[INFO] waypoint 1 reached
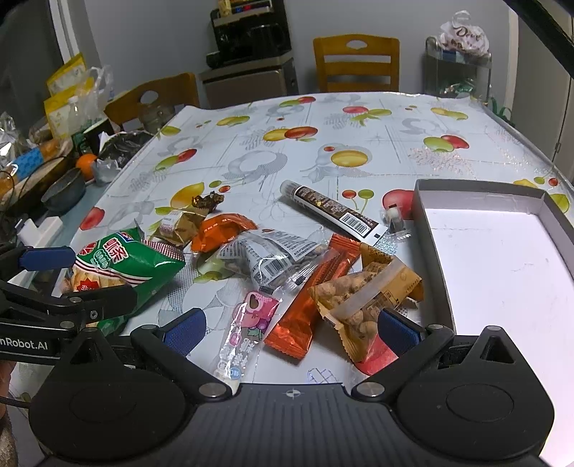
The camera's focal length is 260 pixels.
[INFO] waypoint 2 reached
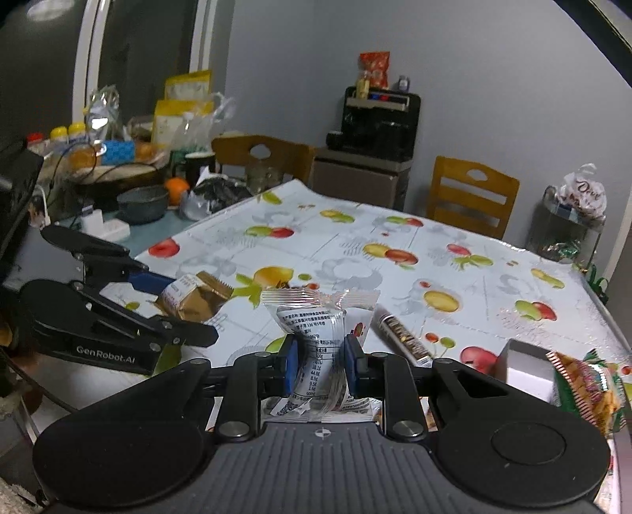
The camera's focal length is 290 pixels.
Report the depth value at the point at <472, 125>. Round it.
The distance between the lens and the point at <472, 125> is 121 centimetres.
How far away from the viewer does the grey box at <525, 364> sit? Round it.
The distance from the camera to the grey box at <525, 364> comes out to 26 centimetres.
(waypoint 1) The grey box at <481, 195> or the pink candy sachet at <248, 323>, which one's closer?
Looking at the pink candy sachet at <248, 323> and the grey box at <481, 195>, the camera sits closer to the pink candy sachet.
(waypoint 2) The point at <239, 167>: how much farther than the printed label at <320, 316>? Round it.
How much farther the point at <239, 167> is than the printed label at <320, 316> from the camera: 83 centimetres.
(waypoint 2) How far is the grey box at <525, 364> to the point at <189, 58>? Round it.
The vector from the grey box at <525, 364> to the point at <189, 58> has a length of 160 centimetres.
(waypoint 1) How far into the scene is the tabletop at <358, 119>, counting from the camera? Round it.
The distance from the camera to the tabletop at <358, 119> comes out to 48 centimetres.
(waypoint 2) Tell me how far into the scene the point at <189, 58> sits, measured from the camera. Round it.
The range from the camera to the point at <189, 58> is 103 centimetres.
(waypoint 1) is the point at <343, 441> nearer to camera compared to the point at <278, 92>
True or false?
True.
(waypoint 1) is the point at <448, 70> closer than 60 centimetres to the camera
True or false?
False.
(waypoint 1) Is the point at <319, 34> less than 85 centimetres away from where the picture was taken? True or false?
False.
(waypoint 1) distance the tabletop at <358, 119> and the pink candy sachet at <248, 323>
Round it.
The Euclidean distance from the tabletop at <358, 119> to the pink candy sachet at <248, 323> measures 45 centimetres.
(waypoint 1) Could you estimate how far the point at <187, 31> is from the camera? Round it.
In camera coordinates, the point at <187, 31> has a depth of 112 centimetres.
